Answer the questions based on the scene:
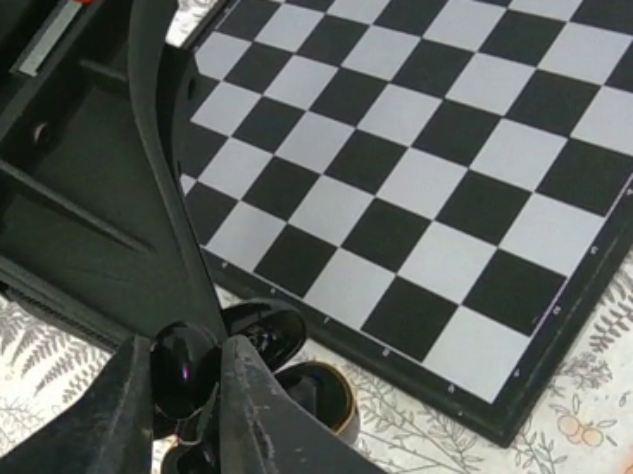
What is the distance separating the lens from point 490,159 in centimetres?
41.4

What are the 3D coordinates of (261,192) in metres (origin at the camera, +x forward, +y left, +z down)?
(0.442, 0.034, -0.026)

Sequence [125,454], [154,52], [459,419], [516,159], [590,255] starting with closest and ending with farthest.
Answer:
1. [125,454]
2. [154,52]
3. [459,419]
4. [590,255]
5. [516,159]

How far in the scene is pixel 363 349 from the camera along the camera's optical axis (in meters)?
0.377

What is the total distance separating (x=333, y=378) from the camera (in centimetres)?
19.1

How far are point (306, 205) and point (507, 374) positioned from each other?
14.3 cm

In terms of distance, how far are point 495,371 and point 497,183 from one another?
4.04 inches

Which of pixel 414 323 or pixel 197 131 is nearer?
pixel 414 323

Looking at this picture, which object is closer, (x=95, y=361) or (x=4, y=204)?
(x=4, y=204)

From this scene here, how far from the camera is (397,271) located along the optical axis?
394 millimetres

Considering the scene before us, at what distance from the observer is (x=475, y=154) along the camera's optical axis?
0.418 meters

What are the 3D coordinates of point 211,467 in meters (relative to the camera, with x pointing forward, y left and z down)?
(0.161, 0.023, 0.051)

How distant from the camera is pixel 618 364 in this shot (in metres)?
0.366

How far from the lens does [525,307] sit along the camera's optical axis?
1.207 ft

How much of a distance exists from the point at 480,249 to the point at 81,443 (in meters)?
0.322

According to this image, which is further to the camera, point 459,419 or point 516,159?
point 516,159

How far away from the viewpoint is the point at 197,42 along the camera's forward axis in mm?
524

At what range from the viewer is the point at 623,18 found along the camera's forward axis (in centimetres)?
44.0

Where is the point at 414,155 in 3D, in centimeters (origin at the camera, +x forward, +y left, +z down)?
(42.7, -5.2, -4.4)

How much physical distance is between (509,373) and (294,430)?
0.277 metres

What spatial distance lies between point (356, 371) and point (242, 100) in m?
0.194

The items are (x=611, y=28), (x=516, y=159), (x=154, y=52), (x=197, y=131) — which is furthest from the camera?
(x=197, y=131)

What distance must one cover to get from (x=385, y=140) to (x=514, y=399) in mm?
163
